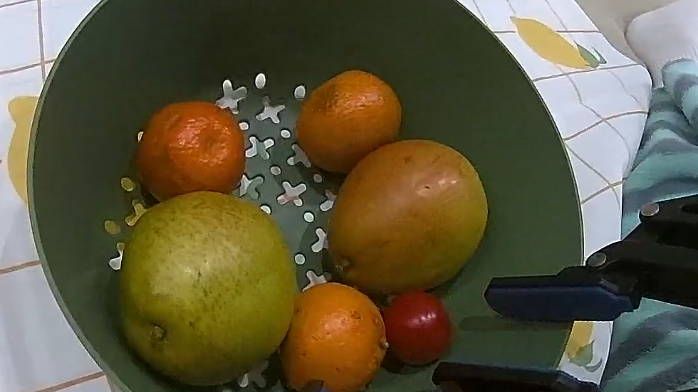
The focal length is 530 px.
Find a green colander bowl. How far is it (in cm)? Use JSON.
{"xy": [308, 23], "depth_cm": 21.3}
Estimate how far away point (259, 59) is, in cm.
22.5
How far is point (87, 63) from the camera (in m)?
0.138
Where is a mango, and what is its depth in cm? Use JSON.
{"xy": [408, 218], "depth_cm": 20.0}
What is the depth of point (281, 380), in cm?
20.2
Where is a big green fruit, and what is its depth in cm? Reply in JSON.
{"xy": [206, 286], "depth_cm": 14.8}
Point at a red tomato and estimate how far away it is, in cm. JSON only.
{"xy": [417, 326], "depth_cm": 20.8}
